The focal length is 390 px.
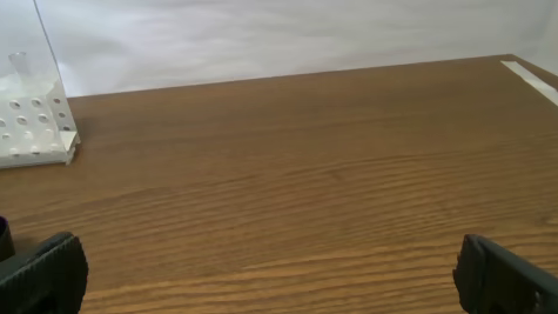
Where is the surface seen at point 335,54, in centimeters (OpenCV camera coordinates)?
(9.4, -17.1, 63.5)

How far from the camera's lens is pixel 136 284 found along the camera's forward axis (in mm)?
302

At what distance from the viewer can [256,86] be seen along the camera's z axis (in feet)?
2.00

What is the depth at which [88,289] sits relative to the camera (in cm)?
9.6

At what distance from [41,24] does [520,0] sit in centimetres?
75.8

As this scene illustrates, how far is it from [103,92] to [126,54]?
2.93 inches

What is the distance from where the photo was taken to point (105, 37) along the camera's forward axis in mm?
553

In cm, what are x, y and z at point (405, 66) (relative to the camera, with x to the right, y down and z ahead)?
(22.0, -15.8, 66.3)

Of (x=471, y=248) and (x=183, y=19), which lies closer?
(x=471, y=248)

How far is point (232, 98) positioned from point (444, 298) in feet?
1.30

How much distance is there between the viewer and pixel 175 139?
0.48m

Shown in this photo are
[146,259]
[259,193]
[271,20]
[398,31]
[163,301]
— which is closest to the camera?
[163,301]

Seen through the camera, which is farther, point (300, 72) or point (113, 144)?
point (300, 72)

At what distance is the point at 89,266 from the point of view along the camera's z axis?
9.7cm

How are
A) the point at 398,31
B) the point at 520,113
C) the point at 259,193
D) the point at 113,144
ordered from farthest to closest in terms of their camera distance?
the point at 398,31, the point at 520,113, the point at 113,144, the point at 259,193

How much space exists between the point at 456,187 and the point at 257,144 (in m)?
0.22

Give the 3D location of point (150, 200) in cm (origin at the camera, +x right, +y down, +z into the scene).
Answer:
(-12.9, 4.3, 38.5)

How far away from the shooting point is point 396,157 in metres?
0.44

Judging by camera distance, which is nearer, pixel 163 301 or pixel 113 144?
pixel 163 301

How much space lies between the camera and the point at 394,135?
475 mm

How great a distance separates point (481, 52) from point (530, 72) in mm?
87

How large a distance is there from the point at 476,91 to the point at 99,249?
1.780ft

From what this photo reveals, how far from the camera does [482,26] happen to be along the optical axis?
653 mm
